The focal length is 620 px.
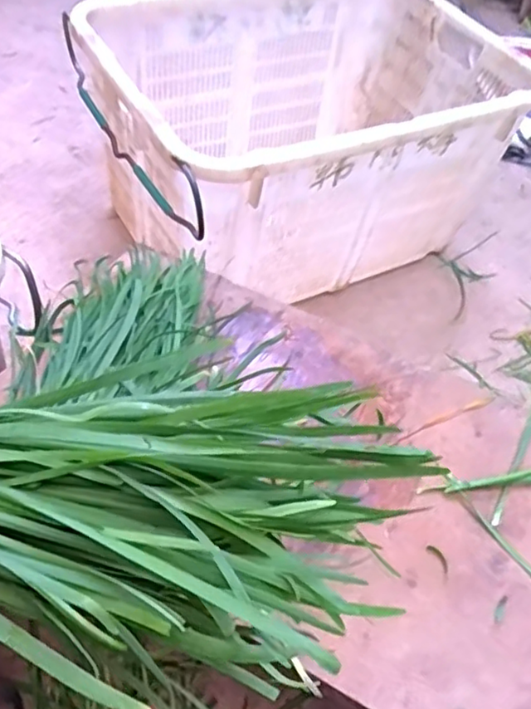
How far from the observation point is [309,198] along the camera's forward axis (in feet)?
2.877

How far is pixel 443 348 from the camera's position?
1067 mm

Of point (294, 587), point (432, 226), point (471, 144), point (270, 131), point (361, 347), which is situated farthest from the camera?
point (270, 131)

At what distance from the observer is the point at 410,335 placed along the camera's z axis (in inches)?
42.30

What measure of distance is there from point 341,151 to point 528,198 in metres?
0.691

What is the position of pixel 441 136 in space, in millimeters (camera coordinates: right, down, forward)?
(252, -311, 911)

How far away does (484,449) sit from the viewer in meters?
0.631

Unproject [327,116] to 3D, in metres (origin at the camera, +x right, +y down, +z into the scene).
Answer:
(0.125, -0.484, 1.292)

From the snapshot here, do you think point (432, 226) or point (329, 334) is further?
point (432, 226)

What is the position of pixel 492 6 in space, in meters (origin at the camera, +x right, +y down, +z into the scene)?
(0.640, -0.982, 1.819)

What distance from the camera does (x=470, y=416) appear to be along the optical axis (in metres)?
0.655

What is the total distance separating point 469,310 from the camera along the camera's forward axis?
1119 mm

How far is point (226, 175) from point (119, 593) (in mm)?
581

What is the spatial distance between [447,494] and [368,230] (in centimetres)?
52.8

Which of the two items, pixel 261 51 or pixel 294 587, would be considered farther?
pixel 261 51

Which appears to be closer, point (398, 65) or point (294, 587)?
point (294, 587)

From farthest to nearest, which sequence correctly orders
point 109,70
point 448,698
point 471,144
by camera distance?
1. point 471,144
2. point 109,70
3. point 448,698

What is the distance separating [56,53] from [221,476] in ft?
4.838

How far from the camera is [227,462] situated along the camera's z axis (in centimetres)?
30.3

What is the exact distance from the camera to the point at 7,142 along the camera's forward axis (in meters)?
1.237

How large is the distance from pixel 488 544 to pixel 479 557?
0.018 m

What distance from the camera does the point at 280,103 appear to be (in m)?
1.229

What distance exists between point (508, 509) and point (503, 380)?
47.9 centimetres
